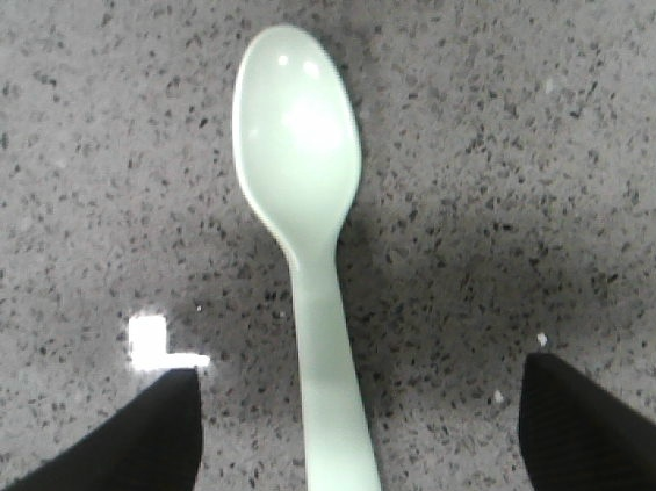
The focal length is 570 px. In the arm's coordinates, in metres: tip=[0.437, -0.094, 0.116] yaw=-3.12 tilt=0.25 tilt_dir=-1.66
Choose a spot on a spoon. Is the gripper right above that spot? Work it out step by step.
Spoon: pixel (295, 136)
Where the gripper would land: (354, 351)
Offset right in the image ≈ -0.016 m
Offset up in the image ≈ 0.055 m
Image right, in the arm's axes = (cos(yaw), sin(yaw)) = (cos(-3.12), sin(-3.12)) = (-1.000, -0.022)
Image up, in the arm's axes = (-sin(yaw), cos(yaw)) = (0.022, -1.000)
Move = offset right * image right + offset up * image up = -0.016 * (-1.000, -0.022) + 0.055 * (0.022, -1.000) = (0.017, -0.055) m
New position = tip + move = (0.437, -0.094) + (0.017, -0.055) = (0.454, -0.149) m
Distance to move = sqrt(0.017^2 + (-0.055)^2) = 0.058 m
Lined up (within 0.02 m)? 0.058 >= 0.02, so no
